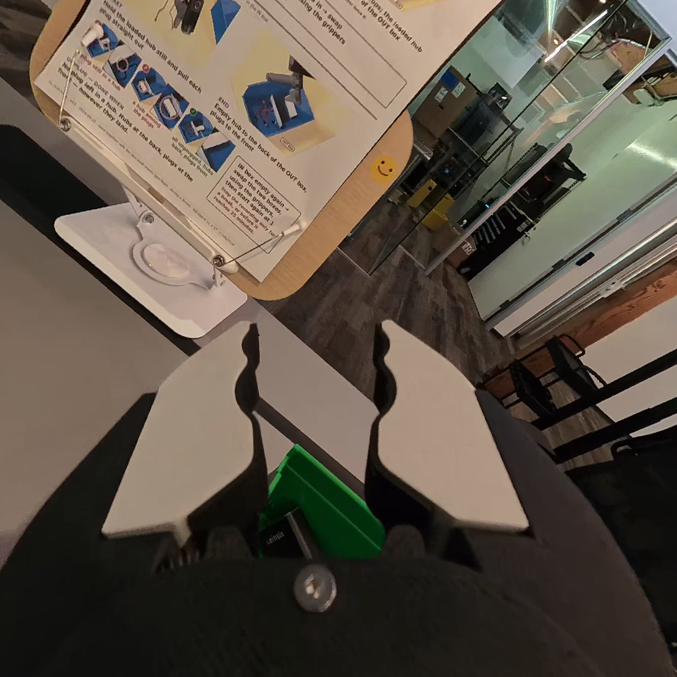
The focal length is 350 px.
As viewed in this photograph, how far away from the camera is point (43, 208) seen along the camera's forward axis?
0.42 meters

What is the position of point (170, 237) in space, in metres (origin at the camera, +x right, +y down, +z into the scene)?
(-0.257, -0.154, 0.522)

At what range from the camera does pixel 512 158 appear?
4.29 metres

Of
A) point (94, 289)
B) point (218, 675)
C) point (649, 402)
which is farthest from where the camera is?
point (649, 402)

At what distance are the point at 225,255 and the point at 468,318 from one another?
152.93 inches

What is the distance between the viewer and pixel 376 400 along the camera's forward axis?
0.347 feet

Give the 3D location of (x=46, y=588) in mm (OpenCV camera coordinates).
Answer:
(-45, 38, 51)

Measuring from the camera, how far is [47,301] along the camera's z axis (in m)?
0.35

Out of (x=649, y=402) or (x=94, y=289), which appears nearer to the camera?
(x=94, y=289)

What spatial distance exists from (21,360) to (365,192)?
14.04 inches

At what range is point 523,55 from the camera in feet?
15.55

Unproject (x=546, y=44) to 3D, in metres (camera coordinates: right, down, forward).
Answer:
(2.375, -3.377, 4.216)

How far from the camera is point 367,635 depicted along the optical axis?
0.04 meters

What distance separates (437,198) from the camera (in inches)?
167.29

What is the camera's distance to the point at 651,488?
3.702 feet

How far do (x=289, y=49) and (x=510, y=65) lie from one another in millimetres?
6090

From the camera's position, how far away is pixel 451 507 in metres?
0.07

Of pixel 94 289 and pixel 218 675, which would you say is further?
pixel 94 289

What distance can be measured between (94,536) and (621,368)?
5556 mm

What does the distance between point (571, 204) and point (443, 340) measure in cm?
251.9

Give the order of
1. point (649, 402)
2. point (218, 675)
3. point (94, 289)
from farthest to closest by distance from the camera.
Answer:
point (649, 402)
point (94, 289)
point (218, 675)

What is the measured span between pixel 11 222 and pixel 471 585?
0.54 metres

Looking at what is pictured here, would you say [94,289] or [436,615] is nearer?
[436,615]
